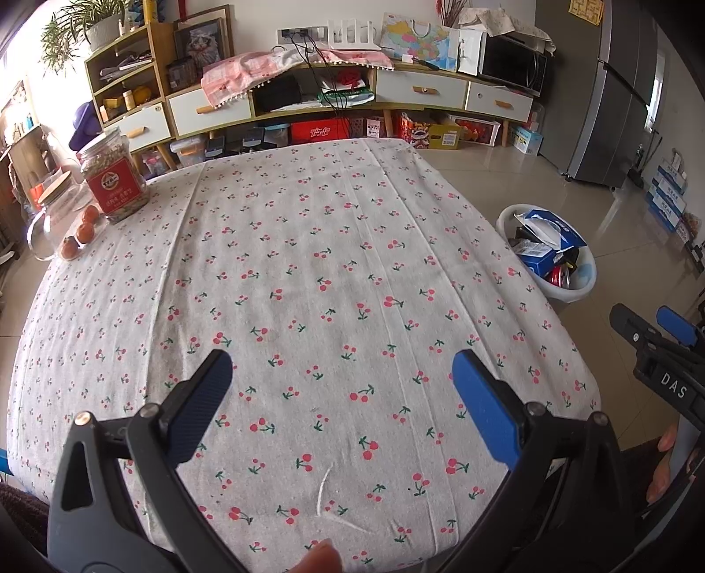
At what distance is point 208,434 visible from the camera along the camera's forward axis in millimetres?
164

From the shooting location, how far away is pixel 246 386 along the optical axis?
19.3 centimetres

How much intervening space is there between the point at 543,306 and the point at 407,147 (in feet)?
1.229

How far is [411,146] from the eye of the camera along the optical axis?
47.1 centimetres

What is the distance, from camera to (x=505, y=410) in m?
0.065

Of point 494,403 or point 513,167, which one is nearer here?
point 494,403

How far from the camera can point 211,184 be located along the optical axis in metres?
0.385

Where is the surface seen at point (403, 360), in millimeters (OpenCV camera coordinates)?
(50, 66, 205)

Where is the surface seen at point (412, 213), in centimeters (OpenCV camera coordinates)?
(8.8, -7.8, 32.2)

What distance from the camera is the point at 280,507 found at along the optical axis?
13.1 centimetres

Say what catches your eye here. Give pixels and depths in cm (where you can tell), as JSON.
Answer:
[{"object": "cherry-print white cloth", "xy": [335, 273], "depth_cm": 26.5}, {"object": "red label", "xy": [113, 181]}]

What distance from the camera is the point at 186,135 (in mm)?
968

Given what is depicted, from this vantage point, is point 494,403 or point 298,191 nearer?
point 494,403

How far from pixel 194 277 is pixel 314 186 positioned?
0.203m

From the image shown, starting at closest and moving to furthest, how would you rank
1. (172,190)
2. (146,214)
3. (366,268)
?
(366,268)
(146,214)
(172,190)

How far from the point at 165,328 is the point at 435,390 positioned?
0.249 m

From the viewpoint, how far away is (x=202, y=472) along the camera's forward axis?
0.468ft

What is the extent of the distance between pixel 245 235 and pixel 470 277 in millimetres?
257
